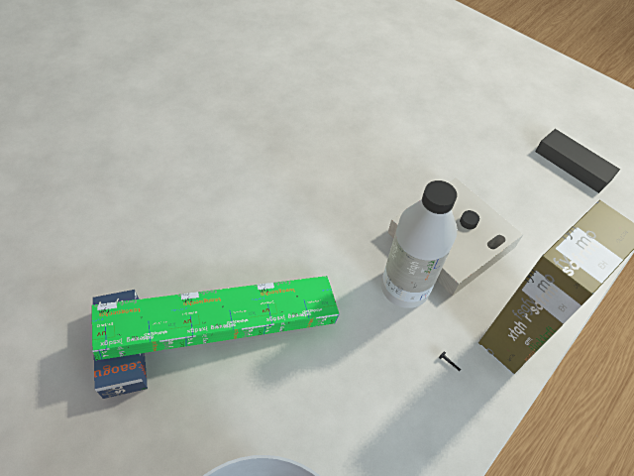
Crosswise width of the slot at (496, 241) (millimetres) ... 12 mm
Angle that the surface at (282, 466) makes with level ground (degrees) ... 84 deg
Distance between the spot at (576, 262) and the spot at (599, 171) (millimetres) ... 345 mm
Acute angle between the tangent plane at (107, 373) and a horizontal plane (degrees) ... 0 deg
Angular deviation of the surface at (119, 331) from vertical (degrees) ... 82 deg
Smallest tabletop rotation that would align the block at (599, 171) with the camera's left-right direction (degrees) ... 46 deg
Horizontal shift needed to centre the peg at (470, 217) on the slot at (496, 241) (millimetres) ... 41 mm
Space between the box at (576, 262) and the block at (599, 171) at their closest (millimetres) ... 212 mm
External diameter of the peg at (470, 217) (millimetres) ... 22 mm
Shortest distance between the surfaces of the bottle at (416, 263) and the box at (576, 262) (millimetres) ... 73 mm
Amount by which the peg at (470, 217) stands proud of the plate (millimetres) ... 10 mm
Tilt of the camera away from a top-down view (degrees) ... 35 deg
